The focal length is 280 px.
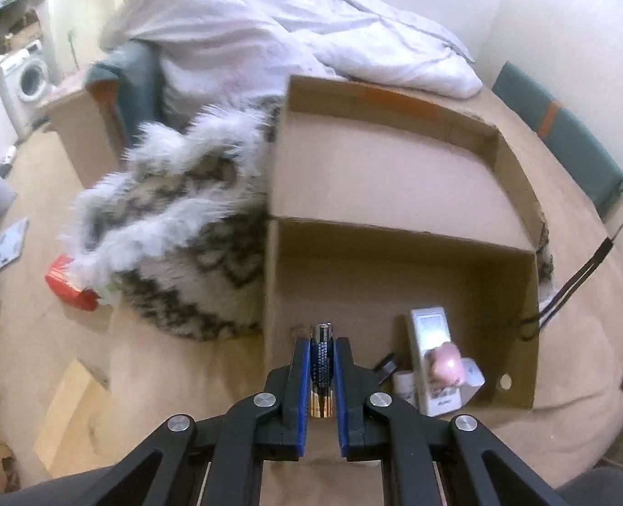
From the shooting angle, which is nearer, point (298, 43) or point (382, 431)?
point (382, 431)

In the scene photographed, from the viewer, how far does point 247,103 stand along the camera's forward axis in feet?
1.236

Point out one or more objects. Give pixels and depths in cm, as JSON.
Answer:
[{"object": "small screen", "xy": [431, 323], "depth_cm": 28.3}, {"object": "tan bed cover", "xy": [179, 371], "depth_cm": 26.1}, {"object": "furry white-and-black patterned blanket", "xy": [179, 244], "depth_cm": 24.5}, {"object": "small white bottle", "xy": [404, 383], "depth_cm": 26.3}]

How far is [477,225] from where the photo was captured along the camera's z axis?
9.34 inches

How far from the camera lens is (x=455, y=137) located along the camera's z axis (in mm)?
317

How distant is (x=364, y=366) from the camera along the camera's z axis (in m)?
0.283

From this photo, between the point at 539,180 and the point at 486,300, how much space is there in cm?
63.8

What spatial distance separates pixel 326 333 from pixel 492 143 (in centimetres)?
37.0

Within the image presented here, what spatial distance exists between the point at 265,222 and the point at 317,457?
0.215 m

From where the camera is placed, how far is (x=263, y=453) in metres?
0.062

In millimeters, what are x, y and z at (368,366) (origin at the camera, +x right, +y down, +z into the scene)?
(62, 123, 284)

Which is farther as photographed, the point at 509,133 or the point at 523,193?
the point at 509,133

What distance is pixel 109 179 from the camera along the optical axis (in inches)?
10.99

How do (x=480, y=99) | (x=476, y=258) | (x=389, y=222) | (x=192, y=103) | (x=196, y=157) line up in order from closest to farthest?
(x=389, y=222) < (x=196, y=157) < (x=476, y=258) < (x=192, y=103) < (x=480, y=99)

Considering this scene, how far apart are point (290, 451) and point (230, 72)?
1.546ft

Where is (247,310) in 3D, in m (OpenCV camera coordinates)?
(-0.064, 0.056, 0.268)

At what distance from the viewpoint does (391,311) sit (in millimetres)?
304

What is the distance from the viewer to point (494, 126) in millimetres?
301
